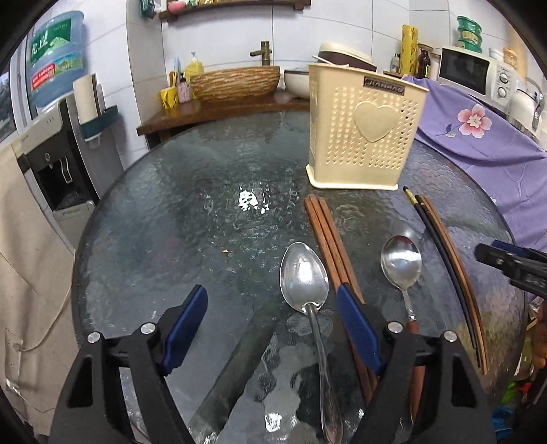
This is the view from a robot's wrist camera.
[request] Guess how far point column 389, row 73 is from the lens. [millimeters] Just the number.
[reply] 857
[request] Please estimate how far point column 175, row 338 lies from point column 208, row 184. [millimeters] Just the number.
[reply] 246
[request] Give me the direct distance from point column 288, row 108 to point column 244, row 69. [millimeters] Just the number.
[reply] 221
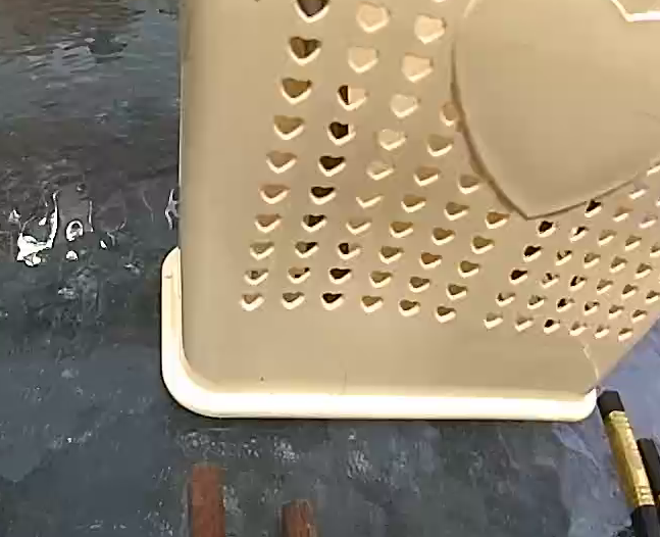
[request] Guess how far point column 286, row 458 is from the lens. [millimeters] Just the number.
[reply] 149
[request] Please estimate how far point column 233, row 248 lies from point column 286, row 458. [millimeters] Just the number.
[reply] 59
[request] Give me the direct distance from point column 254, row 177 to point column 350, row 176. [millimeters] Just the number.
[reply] 17
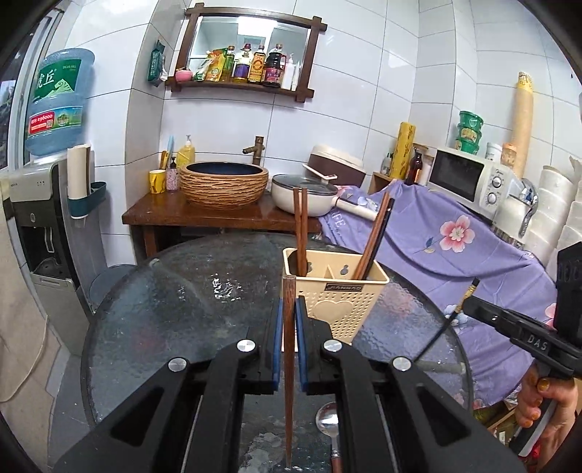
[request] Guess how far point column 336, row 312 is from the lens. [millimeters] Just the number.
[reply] 300
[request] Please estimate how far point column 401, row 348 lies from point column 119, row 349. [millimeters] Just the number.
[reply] 509
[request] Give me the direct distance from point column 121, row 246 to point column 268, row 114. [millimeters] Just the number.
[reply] 976
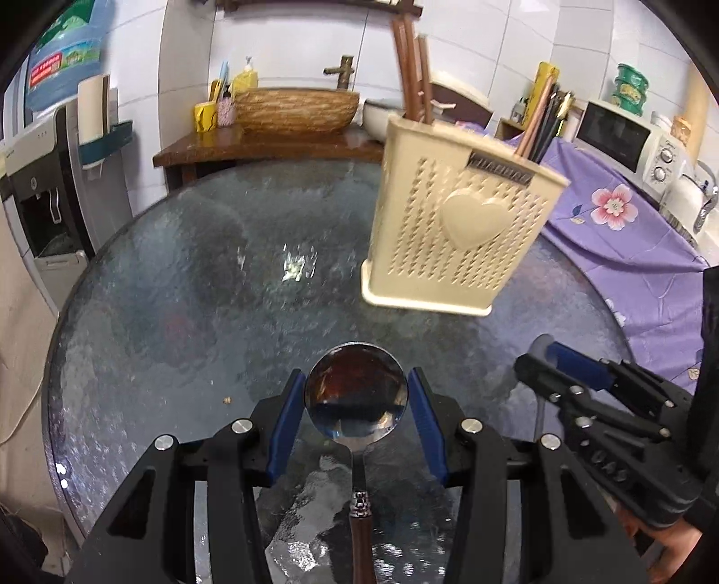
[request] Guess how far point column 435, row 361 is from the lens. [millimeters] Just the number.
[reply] 215
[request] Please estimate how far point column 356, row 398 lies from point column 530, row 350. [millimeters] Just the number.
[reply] 136
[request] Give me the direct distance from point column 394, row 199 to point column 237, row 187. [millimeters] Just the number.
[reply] 331
